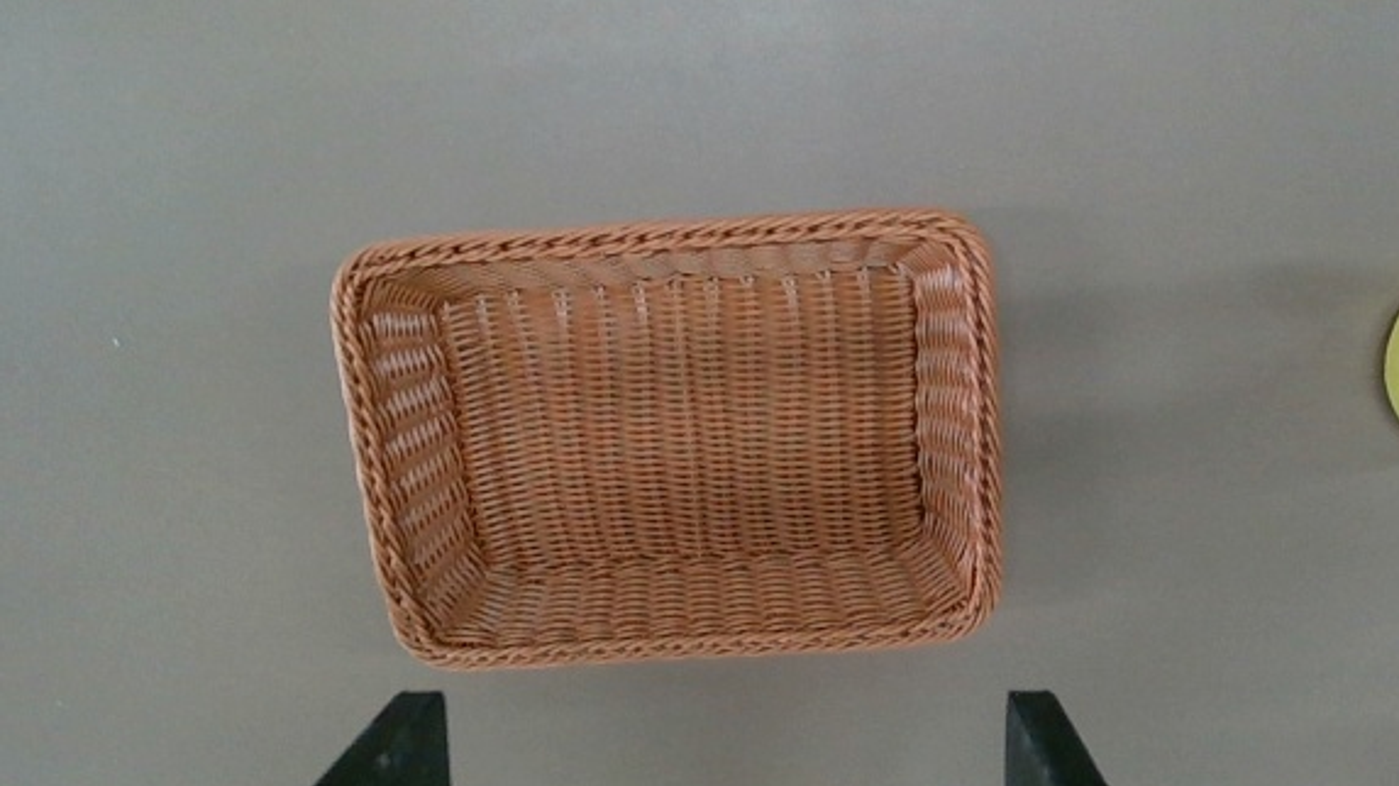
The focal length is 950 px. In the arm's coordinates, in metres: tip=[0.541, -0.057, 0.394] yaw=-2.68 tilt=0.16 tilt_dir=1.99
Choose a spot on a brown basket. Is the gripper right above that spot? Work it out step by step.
Brown basket: pixel (980, 394)
Where the gripper would land: (774, 295)
Gap right in the image ≈ 0.108 m
Gap up in the image ≈ -0.044 m
Image right, in the arm's axes = (cos(yaw), sin(yaw)) = (cos(-2.68), sin(-2.68)) = (-0.895, -0.445)
Image up, in the arm's axes = (-sin(yaw), cos(yaw)) = (0.445, -0.895)
Move = gap right × image right + gap up × image up = 0.108 × (-0.895, -0.445) + (-0.044) × (0.445, -0.895) = (-0.116, -0.009) m
Target = tip + move = (0.541, -0.057) + (-0.116, -0.009) = (0.425, -0.066) m
Distance to move = √((-0.116)² + (-0.009)²) = 0.116 m
Lined up (within 0.02 m)? 0.116 ≥ 0.02, so no
